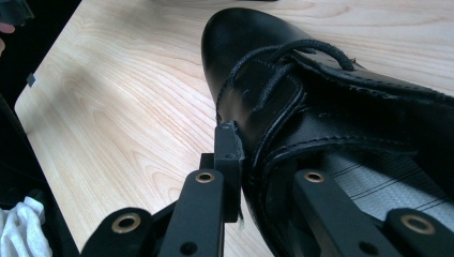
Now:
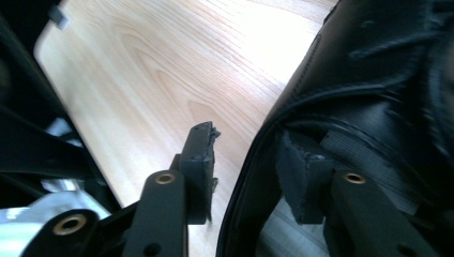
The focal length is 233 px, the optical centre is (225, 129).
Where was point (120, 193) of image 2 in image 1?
[49, 180]
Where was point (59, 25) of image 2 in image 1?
[31, 84]
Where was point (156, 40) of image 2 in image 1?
[82, 80]
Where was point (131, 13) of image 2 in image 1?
[71, 68]
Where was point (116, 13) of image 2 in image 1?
[63, 69]
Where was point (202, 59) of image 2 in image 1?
[102, 85]
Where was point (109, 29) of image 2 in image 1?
[59, 80]
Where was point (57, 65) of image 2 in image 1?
[25, 110]
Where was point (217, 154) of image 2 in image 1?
[102, 137]
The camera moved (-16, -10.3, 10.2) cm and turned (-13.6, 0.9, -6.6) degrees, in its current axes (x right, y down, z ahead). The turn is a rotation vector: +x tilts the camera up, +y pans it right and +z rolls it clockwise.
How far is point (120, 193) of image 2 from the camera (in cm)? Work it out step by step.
Match in image 1: (49, 180)
Lens distortion: small
Corrected for the turn = (49, 180) rotated by (13.6, -0.9, 6.6) degrees = (44, 104)
Disparity in y = 104 − 193 = -89 px
Pixels from centre = 104 − 129 = -25 px
Depth = (focal length × move down − pixels from centre × move ahead) / disparity = (233 × (-10.3) − (-25) × 10.2) / (-89) = (-2399.9 − (-255)) / (-89) = -2144.9 / (-89) = 24.1 cm
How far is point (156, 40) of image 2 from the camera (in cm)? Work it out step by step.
Match in image 1: (82, 80)
Lens distortion: small
Corrected for the turn = (82, 80) rotated by (13.6, -0.9, 6.6) degrees = (74, -2)
Disparity in x = 74 − 156 = -82 px
Pixels from centre = 74 − 225 = -151 px
Depth = (focal length × move right − pixels from centre × move ahead) / disparity = (233 × (-16) − (-151) × 10.2) / (-82) = (-3728 − (-1540.2)) / (-82) = -2187.8 / (-82) = 26.7 cm
